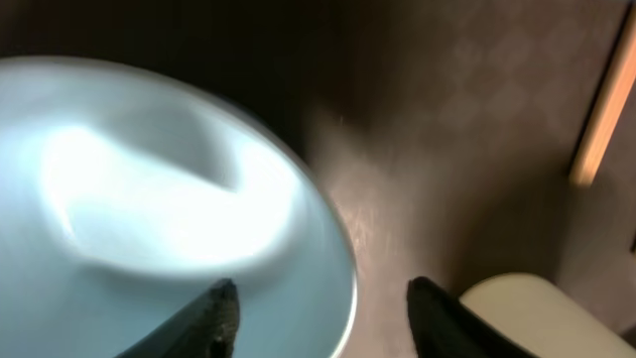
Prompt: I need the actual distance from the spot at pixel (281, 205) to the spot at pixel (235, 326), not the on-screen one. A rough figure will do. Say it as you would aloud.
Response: Four centimetres.

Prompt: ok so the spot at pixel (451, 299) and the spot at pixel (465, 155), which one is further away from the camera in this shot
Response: The spot at pixel (465, 155).

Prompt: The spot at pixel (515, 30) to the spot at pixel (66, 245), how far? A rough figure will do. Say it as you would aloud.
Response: Seventeen centimetres.

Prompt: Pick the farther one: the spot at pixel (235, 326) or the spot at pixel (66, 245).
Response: The spot at pixel (66, 245).

